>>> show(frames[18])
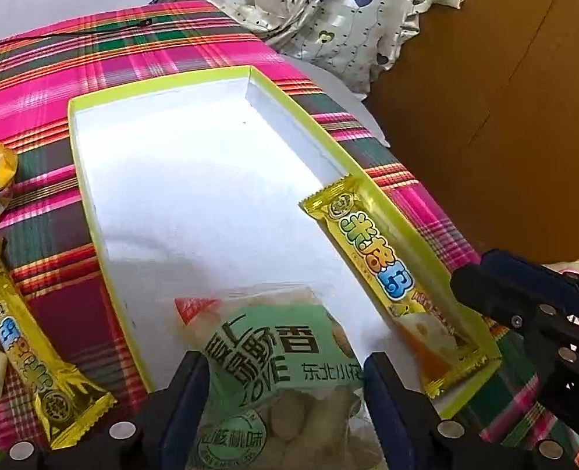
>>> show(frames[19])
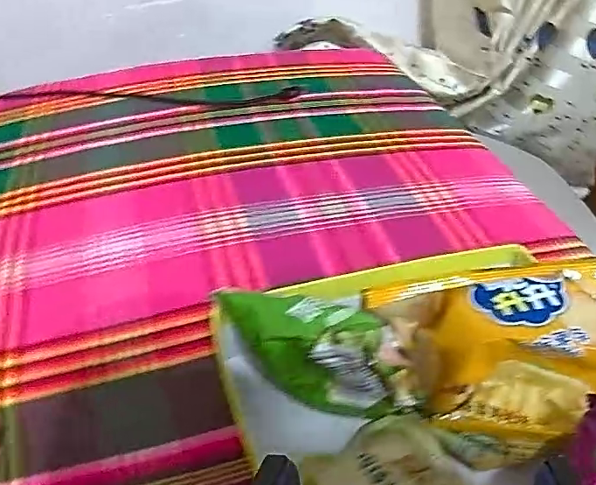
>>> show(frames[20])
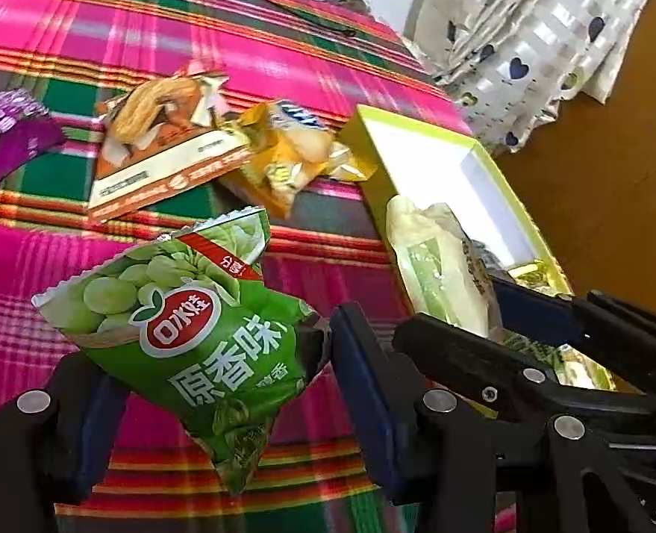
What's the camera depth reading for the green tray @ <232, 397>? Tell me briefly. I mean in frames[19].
0.186 metres.

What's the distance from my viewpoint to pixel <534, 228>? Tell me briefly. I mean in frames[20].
0.373 metres from the camera.

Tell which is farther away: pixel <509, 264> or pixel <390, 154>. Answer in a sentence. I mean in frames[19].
That's pixel <390, 154>.

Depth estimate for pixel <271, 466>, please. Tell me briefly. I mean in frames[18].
0.093 metres or so.

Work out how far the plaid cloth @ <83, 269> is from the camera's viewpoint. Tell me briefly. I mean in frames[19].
0.272 metres from the camera.

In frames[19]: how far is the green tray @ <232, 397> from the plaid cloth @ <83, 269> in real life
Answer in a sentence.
It comes to 0.132 metres.

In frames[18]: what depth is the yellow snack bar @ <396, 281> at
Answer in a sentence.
The camera is 0.178 metres from the yellow snack bar @ <396, 281>.

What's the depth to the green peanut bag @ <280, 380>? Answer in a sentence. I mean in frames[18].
The depth is 0.097 metres.

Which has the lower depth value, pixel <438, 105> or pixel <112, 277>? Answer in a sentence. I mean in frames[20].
Pixel <112, 277> is closest.

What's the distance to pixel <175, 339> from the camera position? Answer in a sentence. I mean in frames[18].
That's 0.160 metres.

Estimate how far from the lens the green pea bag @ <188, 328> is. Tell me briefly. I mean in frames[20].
Estimated at 0.090 metres.

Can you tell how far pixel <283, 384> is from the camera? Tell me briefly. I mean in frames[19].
0.202 metres from the camera.

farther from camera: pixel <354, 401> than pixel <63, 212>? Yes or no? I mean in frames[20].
No

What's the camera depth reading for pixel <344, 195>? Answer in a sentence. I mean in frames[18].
I'd estimate 0.211 metres.

